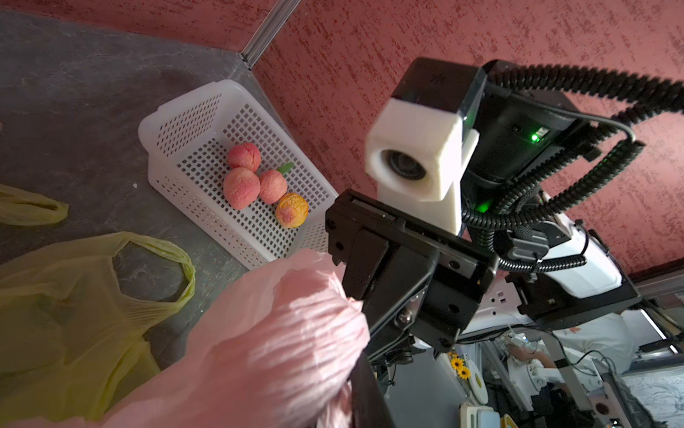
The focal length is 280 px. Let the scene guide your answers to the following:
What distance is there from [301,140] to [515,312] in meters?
0.69

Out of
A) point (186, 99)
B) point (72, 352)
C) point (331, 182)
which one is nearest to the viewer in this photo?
point (72, 352)

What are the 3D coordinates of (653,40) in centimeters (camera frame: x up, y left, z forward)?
(30.1, -57.7, 52.5)

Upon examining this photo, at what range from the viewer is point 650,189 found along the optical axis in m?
0.60

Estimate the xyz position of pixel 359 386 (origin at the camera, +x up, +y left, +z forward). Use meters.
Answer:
(-0.045, -0.005, 0.078)

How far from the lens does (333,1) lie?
0.71 m

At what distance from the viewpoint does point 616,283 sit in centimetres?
34.4

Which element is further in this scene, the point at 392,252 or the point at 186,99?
the point at 186,99

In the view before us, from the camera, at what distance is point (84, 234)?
0.34 m

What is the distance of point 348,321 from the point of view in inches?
3.40

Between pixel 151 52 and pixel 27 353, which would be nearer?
pixel 27 353

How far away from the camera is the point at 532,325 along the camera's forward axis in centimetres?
42.2

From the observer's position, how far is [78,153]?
366 mm

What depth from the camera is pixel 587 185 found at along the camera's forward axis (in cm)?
15.6

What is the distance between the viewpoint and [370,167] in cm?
11.8

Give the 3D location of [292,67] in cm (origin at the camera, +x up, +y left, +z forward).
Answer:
(40.3, 14.5, 80.6)

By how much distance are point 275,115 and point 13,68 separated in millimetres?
533

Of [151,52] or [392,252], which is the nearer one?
[392,252]

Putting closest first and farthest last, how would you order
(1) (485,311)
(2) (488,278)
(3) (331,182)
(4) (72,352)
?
1. (2) (488,278)
2. (4) (72,352)
3. (1) (485,311)
4. (3) (331,182)

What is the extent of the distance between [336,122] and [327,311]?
777 millimetres

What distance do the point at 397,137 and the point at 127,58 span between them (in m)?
0.61

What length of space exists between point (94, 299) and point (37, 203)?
12.1 cm

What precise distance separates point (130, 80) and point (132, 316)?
15.20 inches
